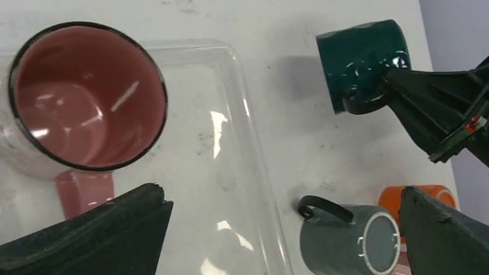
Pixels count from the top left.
### Looking at this photo, which side of the pink mug holds the handle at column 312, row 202, left or right?
right

### Would it be false to say the handle is to the right of the pink mug from the camera's view?
no

### Working up from the photo's lower edge, would the handle be met sooner than the pink mug?
yes

